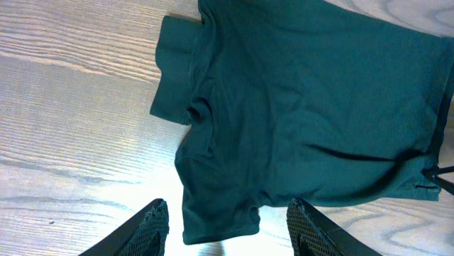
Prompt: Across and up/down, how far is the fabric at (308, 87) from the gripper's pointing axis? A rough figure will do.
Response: 16 centimeters to the right, then 6 centimeters down

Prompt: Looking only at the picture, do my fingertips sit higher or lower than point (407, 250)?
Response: higher

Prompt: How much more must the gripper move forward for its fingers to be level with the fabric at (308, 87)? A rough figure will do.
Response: around 38 centimeters

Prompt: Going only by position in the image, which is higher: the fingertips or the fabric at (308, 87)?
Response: the fabric at (308, 87)

